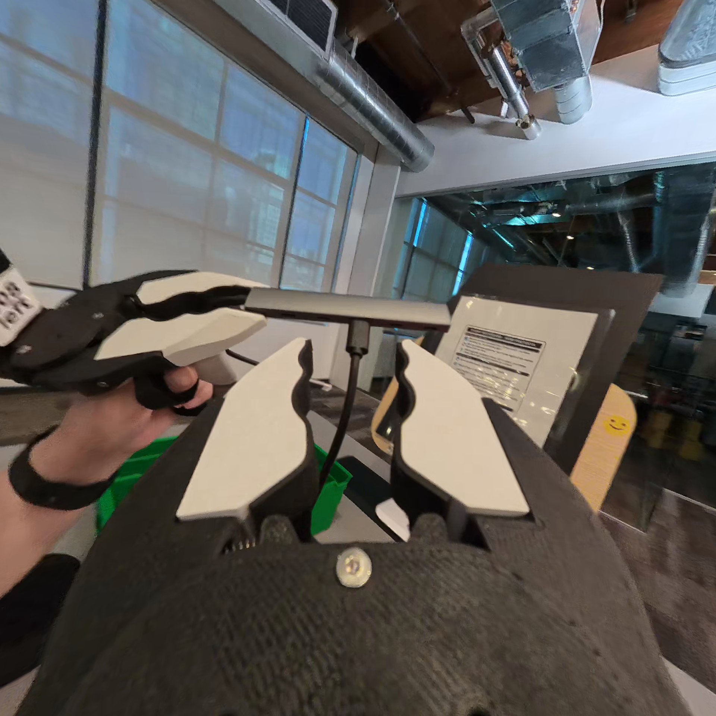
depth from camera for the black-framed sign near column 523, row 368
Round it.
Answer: approx. 44 cm
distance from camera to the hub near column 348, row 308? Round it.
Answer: approx. 17 cm
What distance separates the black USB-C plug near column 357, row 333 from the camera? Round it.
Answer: approx. 17 cm
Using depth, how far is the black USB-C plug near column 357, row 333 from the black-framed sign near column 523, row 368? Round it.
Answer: approx. 37 cm
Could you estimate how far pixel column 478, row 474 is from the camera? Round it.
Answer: approx. 7 cm
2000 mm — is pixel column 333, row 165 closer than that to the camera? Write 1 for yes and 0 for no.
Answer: 0
